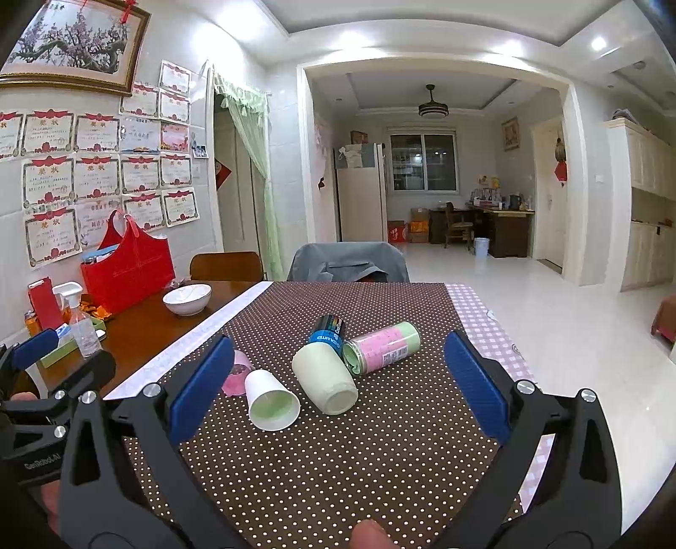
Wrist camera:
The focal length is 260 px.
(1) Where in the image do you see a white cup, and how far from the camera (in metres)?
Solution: (270, 400), 0.33 meters
